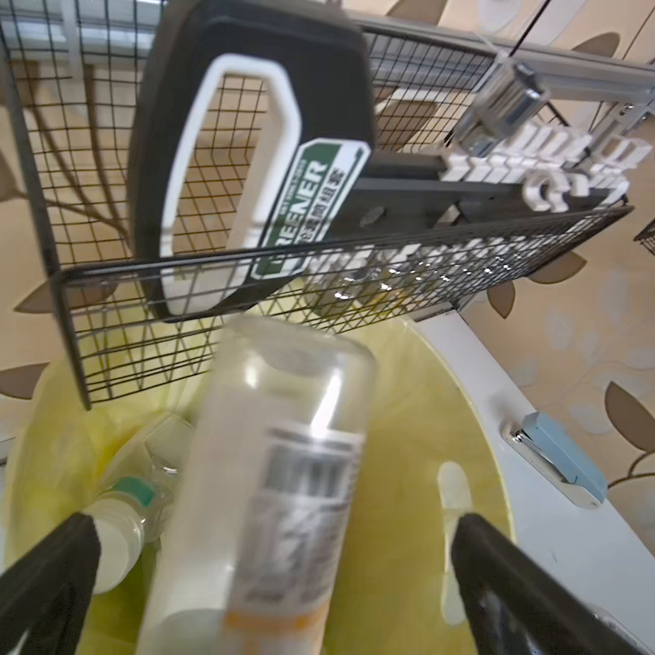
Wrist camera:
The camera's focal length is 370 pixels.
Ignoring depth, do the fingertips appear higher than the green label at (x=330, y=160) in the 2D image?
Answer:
No
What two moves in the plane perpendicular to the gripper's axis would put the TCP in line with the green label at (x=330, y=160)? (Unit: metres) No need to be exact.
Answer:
Right 0.02 metres, then up 0.08 metres
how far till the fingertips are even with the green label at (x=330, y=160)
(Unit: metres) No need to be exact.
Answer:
0.08 metres
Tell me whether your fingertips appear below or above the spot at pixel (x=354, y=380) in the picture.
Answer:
Below
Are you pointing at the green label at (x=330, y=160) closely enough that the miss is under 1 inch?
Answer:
No
